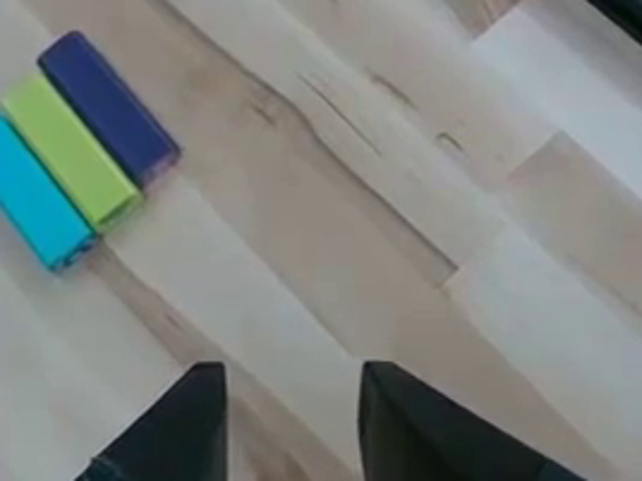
Grasp planning: width of the purple block at (120, 120) (inches)? Digits only.

1.0

